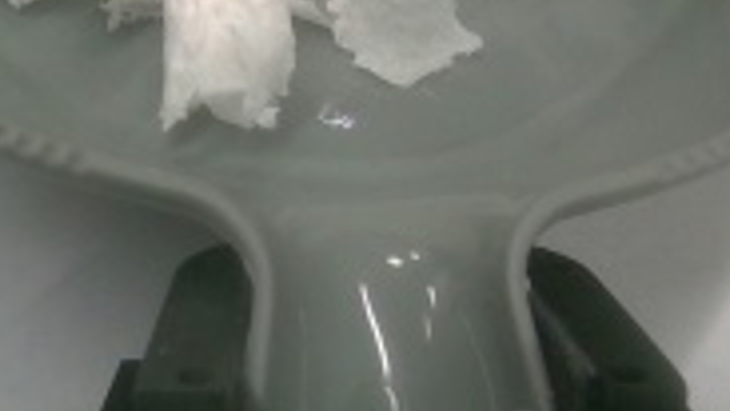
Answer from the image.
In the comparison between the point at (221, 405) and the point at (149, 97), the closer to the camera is the point at (221, 405).
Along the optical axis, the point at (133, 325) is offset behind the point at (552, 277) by 0.039m.
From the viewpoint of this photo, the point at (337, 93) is 0.156m away.
